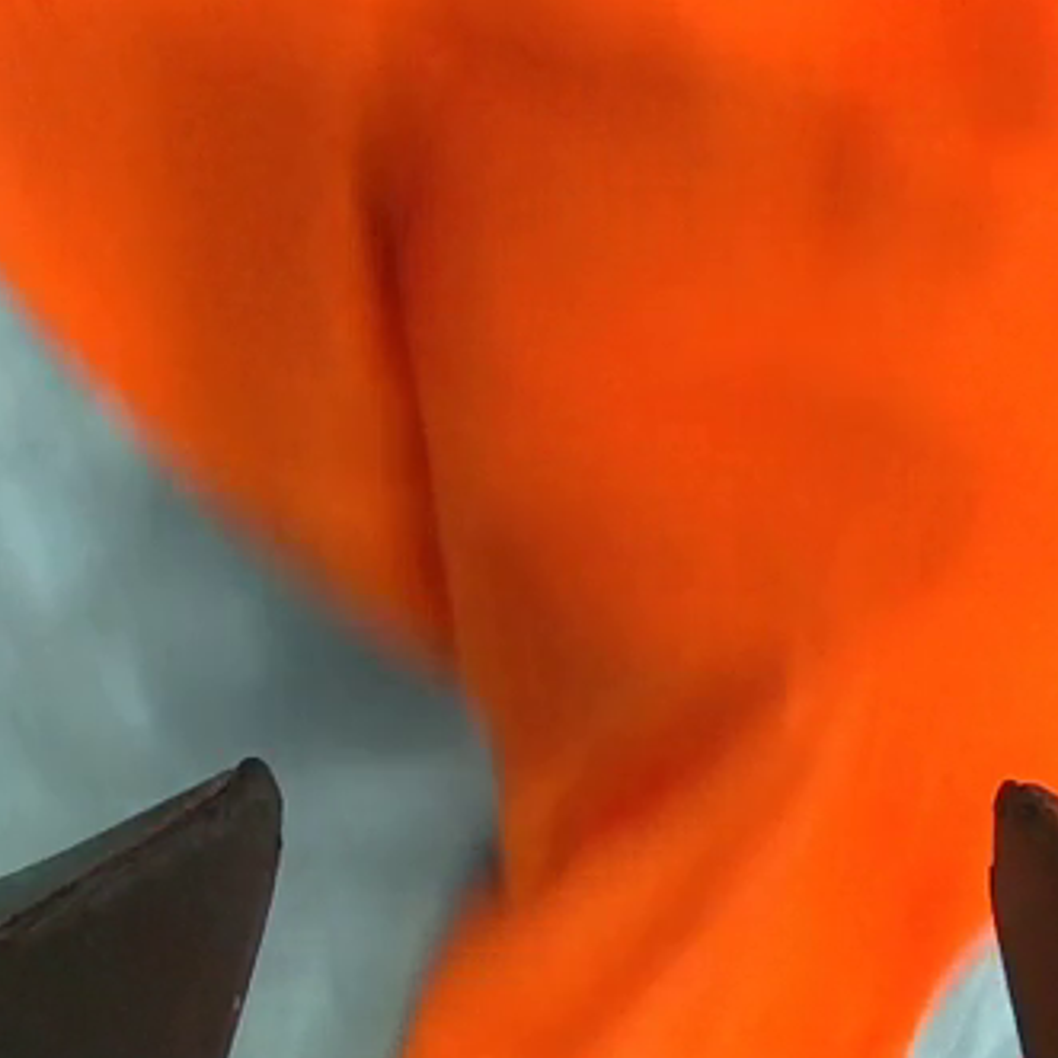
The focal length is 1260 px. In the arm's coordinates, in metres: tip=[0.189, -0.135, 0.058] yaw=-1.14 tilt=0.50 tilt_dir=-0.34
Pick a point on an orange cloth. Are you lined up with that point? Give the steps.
Orange cloth: at (886, 343)
Where the gripper would land: (540, 638)
Error right in the picture ~ 0.057 m
Error up in the picture ~ 0.037 m
Picture right, in the arm's axes = (cos(yaw), sin(yaw)) = (cos(-1.14), sin(-1.14)) = (0.418, -0.909)
Picture up, in the arm's axes = (-sin(yaw), cos(yaw)) = (0.909, 0.418)
Move = error right * picture right + error up * picture up = 0.057 * (0.418, -0.909) + 0.037 * (0.909, 0.418) = (0.057, -0.036) m
Target = tip + move = (0.189, -0.135) + (0.057, -0.036) = (0.246, -0.171) m
Length of the move = sqrt(0.057**2 + (-0.036)**2) = 0.067 m
Lined up (within 0.02 m)? 0.067 >= 0.02, so no
